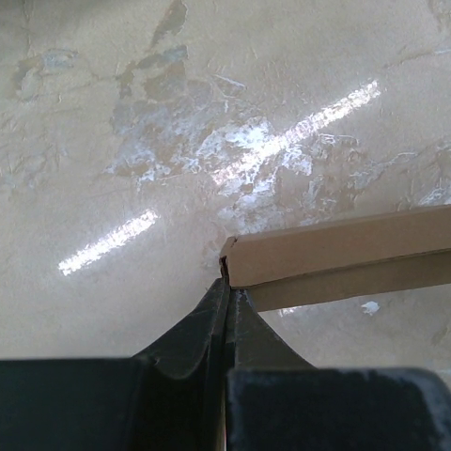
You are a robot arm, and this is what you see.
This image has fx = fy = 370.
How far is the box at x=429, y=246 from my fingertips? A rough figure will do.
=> 8 cm
